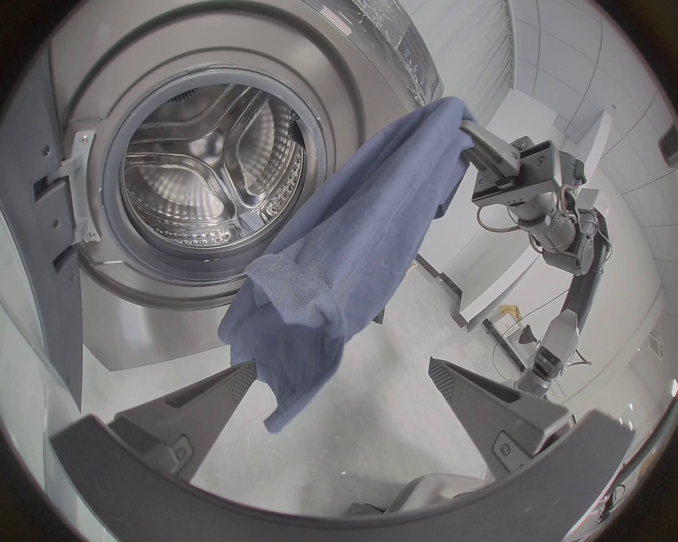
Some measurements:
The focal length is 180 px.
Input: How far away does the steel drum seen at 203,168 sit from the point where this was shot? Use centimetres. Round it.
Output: 38
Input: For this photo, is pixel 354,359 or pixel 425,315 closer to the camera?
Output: pixel 354,359
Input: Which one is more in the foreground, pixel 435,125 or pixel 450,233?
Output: pixel 435,125
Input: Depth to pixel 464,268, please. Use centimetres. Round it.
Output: 218
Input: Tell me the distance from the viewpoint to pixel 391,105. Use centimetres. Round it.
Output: 24
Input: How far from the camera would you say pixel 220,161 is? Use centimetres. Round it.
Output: 39
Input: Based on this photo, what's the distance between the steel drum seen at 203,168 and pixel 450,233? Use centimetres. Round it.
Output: 254
